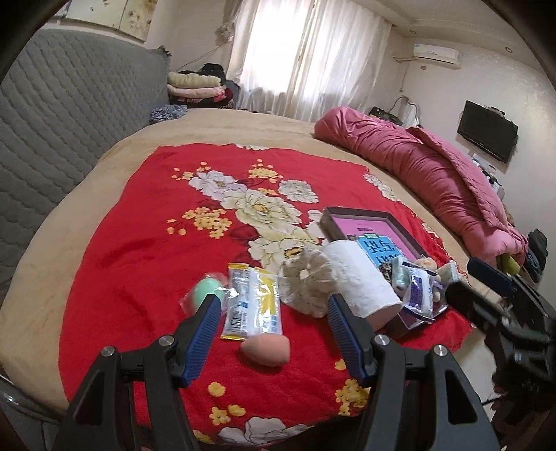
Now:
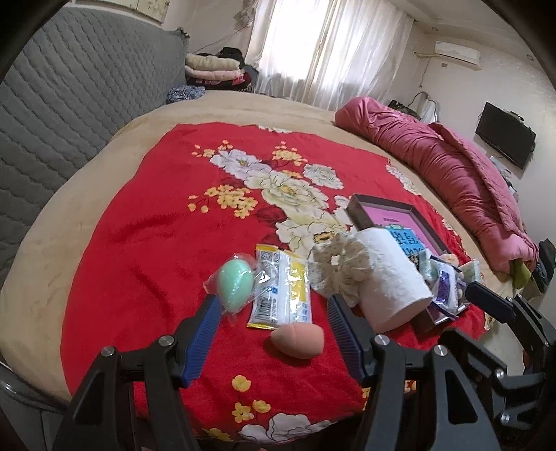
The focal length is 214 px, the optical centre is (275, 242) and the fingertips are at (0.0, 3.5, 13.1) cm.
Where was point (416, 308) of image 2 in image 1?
[384, 315]
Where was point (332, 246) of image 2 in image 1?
[298, 261]
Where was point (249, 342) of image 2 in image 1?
[222, 352]
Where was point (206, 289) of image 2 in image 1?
[182, 305]
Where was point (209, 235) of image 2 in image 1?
[186, 256]
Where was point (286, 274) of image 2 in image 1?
[255, 290]
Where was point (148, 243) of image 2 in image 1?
[131, 265]
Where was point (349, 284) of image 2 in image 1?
[315, 296]
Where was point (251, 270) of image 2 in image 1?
[222, 288]
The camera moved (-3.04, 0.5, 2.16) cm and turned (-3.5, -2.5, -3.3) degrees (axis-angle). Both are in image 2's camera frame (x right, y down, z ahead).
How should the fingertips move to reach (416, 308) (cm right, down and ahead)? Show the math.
In image 1: (384, 315)
Lens distortion: too large to triangulate
Depth ≈ 21.4 cm
Right of the camera ≈ 17.5 cm
Down from the camera ≈ 8.2 cm
From the fingertips = (right, down, depth) − fingertips = (17.5, 8.2, 21.4) − (0.0, 3.5, 13.1) = (17.5, 4.7, 8.3) cm
Between the fingers? no
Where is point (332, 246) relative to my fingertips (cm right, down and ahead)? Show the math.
In image 1: (298, 261)
Lens distortion: too large to triangulate
Depth ≈ 27.7 cm
Right of the camera = (x − centre x) × depth ÷ focal length = (332 − 275) × 27.7 ÷ 214 = 7.4 cm
Down from the camera = (y − centre y) × depth ÷ focal length = (246 − 242) × 27.7 ÷ 214 = 0.5 cm
From the fingertips = (right, down, depth) − fingertips = (7.4, 0.5, 27.7) − (0.0, 3.5, 13.1) = (7.4, -3.0, 14.6) cm
Between the fingers? no
